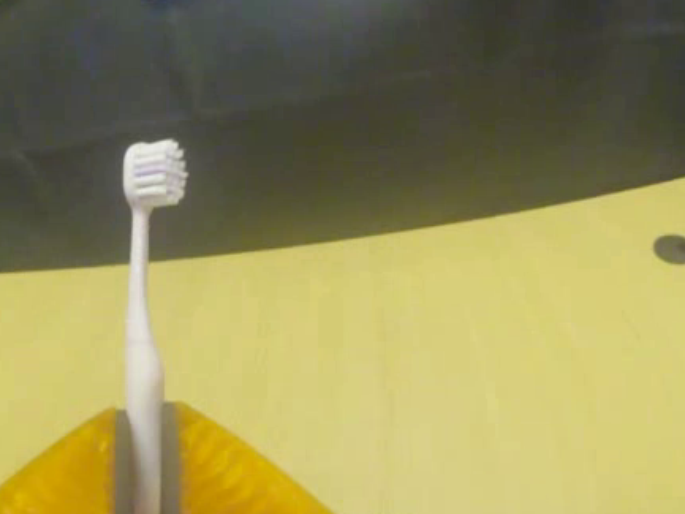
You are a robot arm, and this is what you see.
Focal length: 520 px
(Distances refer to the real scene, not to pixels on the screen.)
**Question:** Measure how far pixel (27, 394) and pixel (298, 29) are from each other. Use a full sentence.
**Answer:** The distance of pixel (27, 394) from pixel (298, 29) is about 0.516 metres.

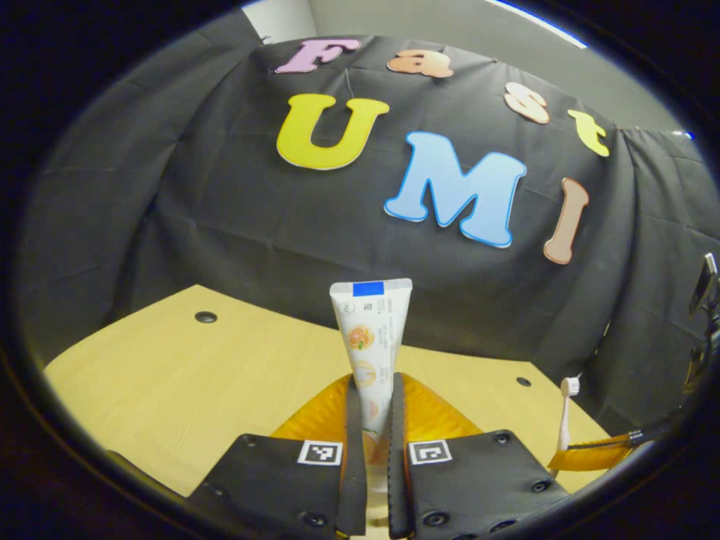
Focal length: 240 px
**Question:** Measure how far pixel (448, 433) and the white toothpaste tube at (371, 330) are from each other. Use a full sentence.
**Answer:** The distance of pixel (448, 433) from the white toothpaste tube at (371, 330) is about 0.060 metres.

